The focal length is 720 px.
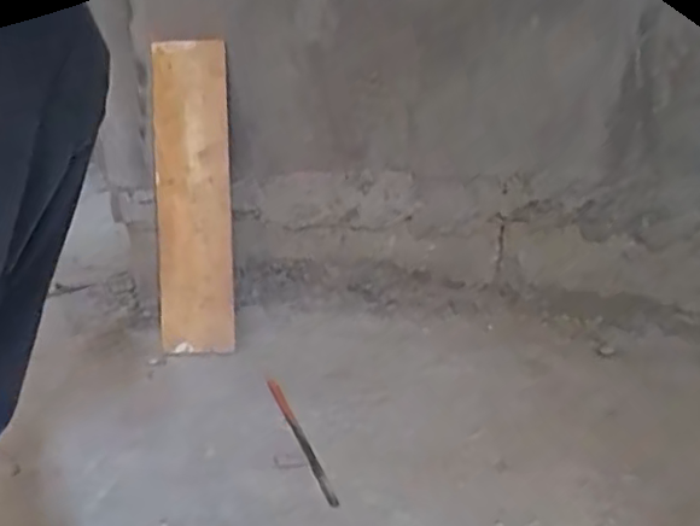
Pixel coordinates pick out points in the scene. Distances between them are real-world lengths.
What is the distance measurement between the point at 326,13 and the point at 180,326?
0.587 m

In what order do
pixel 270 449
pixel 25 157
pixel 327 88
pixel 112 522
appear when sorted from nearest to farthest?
pixel 25 157, pixel 112 522, pixel 270 449, pixel 327 88

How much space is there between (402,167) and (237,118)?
1.004 ft

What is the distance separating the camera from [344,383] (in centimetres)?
124.0

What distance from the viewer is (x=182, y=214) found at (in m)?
1.218

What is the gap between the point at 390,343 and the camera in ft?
4.244

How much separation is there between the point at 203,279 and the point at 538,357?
1.895 feet

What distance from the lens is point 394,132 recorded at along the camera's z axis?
4.234ft

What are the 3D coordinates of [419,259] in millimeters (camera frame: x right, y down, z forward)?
(135, -6, 1410)

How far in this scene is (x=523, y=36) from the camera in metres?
1.248

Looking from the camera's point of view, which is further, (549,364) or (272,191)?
(272,191)

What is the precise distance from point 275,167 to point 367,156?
0.167 m

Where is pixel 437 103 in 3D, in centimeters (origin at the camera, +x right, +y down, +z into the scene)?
(15.5, -28.3, 128.2)

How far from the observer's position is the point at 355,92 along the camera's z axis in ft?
4.181

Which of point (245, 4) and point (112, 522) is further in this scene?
point (245, 4)

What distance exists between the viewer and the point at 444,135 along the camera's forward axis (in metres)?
1.313

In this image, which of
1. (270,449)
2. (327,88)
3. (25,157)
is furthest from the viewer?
(327,88)

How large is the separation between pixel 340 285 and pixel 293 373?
231mm

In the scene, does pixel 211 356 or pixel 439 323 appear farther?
pixel 439 323

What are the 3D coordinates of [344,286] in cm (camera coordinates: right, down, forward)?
(-1.0, 4.5, 139.9)

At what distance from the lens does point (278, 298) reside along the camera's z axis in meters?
1.364

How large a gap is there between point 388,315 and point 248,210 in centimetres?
32.1

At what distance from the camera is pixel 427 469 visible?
1.007m
